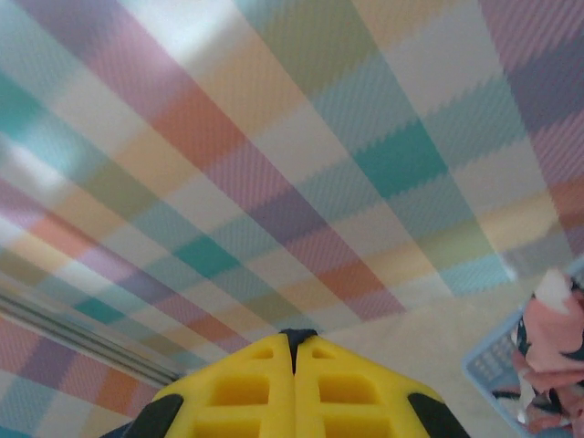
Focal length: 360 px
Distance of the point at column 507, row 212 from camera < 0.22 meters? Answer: no
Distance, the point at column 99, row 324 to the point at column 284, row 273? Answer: 0.502 meters
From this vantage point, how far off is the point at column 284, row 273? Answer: 0.613 meters
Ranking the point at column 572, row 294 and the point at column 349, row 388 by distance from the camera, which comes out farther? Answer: the point at column 572, row 294
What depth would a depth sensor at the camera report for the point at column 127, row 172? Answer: 0.489 meters
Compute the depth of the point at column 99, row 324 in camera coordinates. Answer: 0.825 meters
